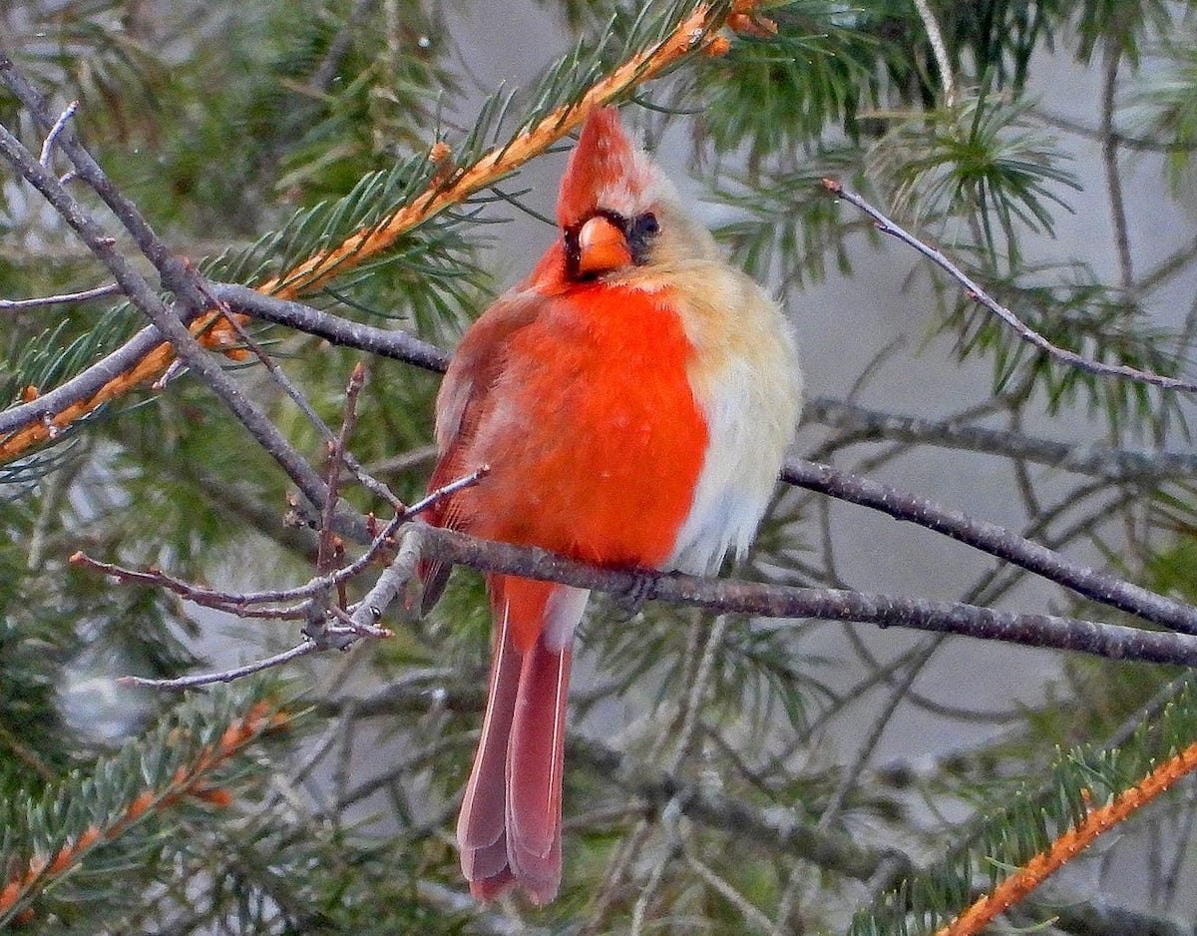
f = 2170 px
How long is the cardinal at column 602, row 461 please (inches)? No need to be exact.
~8 in
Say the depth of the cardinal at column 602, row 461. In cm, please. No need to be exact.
~57 cm
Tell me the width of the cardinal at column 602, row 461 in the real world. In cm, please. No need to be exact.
~9 cm
